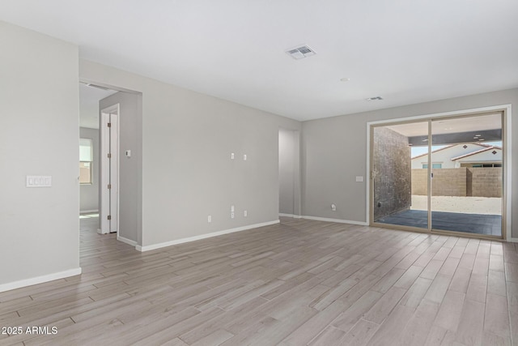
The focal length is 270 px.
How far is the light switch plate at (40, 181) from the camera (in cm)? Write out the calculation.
Endpoints: (25, 181), (51, 181)
Physical size ~ 28.5 cm
Apparent size = 51 - 25 = 26 px
Distance from the camera = focal length * physical size / apparent size = 270 * 28.5 / 26 = 296.0 cm
